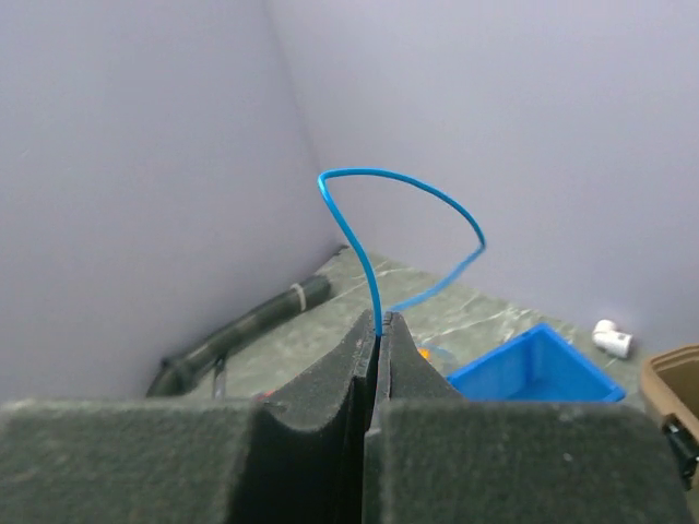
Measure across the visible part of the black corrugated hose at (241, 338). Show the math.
True size: about 37.2 cm
Edge pixels: (148, 391), (330, 288)
Size in the image = sqrt((330 - 148)^2 + (391 - 288)^2) = 209 px
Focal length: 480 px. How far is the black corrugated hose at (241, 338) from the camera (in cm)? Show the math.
Depth = focal length * true size / size in the image = 480 * 37.2 / 209 = 85.4 cm
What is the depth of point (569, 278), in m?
0.785
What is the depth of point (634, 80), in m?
0.564
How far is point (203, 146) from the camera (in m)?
0.810
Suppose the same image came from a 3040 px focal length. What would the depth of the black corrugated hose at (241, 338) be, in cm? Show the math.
Depth = focal length * true size / size in the image = 3040 * 37.2 / 209 = 541.1 cm
